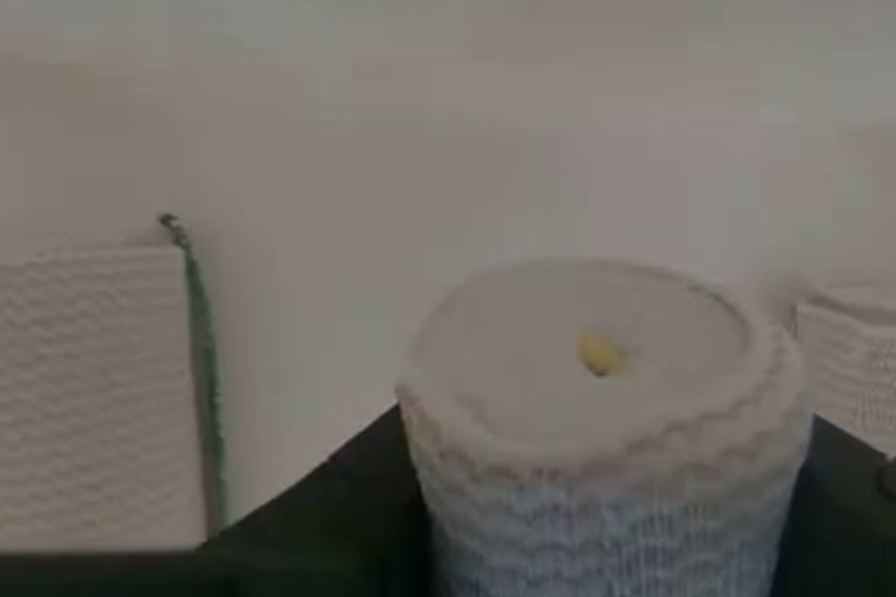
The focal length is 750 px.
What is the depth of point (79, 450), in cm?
17.1
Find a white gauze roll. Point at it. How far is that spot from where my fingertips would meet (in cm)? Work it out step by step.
Where the fingertips would meet: at (574, 418), depth ~ 10.9 cm
White gauze roll: at (600, 452), depth ~ 6.8 cm
Ahead = object depth - fingertip depth = 6.8 - 10.9 = -4.1 cm
Right of the fingertips ~ -0.2 cm
Down from the fingertips ~ -0.4 cm
Total distance = sqrt(ahead**2 + right**2 + down**2) = sqrt((-4.1)**2 + (-0.2)**2 + (-0.4)**2) = 4.1 cm
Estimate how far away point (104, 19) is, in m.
0.173
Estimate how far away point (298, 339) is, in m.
0.182
